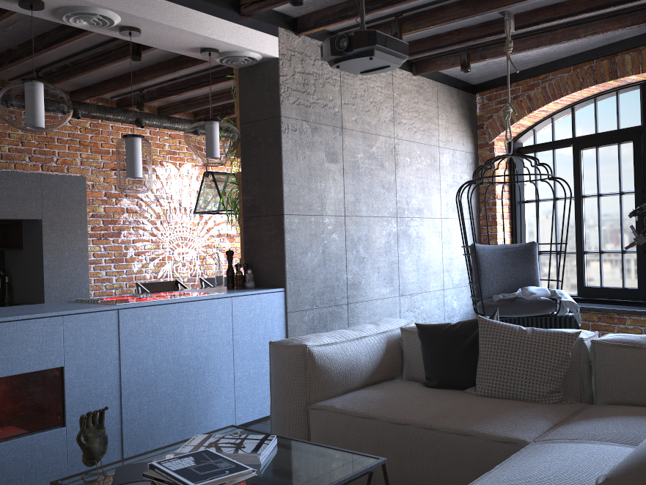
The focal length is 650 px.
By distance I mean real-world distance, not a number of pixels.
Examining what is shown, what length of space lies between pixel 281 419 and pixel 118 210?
433 cm

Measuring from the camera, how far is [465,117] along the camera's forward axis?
21.4 feet

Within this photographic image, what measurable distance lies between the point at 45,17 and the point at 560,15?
128 inches

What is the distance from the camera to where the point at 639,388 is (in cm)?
279

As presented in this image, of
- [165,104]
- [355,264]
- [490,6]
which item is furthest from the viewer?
[165,104]

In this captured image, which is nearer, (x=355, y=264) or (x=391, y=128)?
(x=355, y=264)

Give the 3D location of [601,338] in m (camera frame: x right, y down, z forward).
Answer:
(1.30, 0.45, 3.01)

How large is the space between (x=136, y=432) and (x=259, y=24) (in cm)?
265

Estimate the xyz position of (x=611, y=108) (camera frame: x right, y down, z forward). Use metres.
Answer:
(18.20, -8.47, 40.69)

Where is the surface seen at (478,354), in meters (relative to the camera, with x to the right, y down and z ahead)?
(0.76, 0.54, 3.15)

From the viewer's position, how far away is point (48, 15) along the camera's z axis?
355 cm

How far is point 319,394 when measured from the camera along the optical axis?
316 centimetres

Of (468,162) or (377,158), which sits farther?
(468,162)

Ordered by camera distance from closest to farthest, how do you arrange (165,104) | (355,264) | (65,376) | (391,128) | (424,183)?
(65,376) < (355,264) < (391,128) < (424,183) < (165,104)

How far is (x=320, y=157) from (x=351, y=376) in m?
1.97

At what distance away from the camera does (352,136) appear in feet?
16.6

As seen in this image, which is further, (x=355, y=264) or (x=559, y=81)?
(x=559, y=81)

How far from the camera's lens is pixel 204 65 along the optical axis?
5717mm

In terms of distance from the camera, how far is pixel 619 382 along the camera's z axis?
2.86m

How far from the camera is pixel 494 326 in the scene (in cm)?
307

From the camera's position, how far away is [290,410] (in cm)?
318

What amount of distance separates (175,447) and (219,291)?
1.97 m

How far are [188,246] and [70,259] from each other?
1.98m
